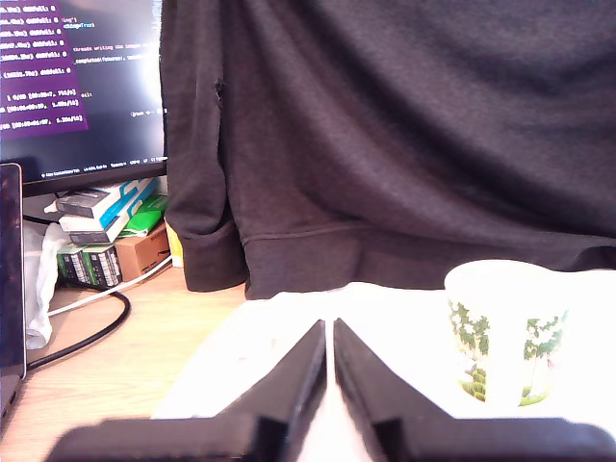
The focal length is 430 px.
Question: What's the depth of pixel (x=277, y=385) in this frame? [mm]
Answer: ~90 millimetres

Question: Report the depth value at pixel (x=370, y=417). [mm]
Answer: ~78 millimetres

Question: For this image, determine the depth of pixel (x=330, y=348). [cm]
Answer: ~12 centimetres

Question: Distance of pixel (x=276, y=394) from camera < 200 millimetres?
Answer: Yes

